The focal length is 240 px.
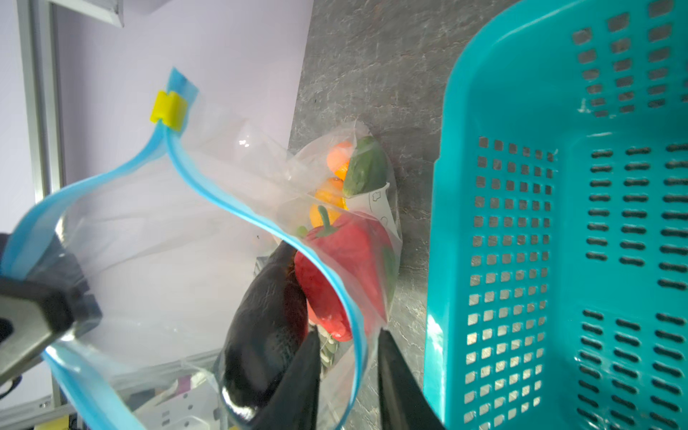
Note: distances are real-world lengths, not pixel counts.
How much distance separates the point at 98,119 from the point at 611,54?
0.650m

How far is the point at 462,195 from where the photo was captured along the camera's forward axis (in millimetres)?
132

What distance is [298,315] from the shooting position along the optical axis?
0.133 meters

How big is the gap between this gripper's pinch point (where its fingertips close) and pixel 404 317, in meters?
0.214

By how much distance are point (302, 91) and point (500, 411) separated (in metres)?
0.537

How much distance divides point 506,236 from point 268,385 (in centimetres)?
15.3

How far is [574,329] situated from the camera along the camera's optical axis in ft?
0.546

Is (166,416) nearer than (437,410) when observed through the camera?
No

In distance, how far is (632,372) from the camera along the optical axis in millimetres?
147

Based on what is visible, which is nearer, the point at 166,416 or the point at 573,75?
the point at 573,75

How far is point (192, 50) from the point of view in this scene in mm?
466

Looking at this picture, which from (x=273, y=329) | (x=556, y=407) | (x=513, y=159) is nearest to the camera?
(x=273, y=329)

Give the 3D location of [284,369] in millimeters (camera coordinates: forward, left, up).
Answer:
(108, 28, -68)

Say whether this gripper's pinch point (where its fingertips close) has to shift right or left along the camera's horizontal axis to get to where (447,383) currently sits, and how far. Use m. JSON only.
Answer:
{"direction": "right", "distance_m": 0.056}

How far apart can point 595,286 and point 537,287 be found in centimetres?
3.2

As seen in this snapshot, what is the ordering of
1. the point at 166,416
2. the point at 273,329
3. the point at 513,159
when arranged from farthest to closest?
the point at 166,416, the point at 513,159, the point at 273,329

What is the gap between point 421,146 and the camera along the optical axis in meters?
0.274

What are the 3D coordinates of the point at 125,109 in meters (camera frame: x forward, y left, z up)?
(0.444, 0.407, 0.168)

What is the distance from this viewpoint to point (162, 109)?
10.2 centimetres

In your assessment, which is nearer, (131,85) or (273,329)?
(273,329)

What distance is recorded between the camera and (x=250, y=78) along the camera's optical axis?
0.536 meters

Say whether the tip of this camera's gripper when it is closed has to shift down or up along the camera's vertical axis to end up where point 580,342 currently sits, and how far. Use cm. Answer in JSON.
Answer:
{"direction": "down", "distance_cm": 3.6}

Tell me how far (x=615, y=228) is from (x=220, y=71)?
62.1cm

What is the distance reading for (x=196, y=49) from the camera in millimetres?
469

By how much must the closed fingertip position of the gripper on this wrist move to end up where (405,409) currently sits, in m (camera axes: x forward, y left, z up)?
(-0.035, -0.015, 0.004)

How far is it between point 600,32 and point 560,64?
0.019 m

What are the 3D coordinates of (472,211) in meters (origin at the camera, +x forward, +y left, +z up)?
(0.136, -0.070, -0.002)
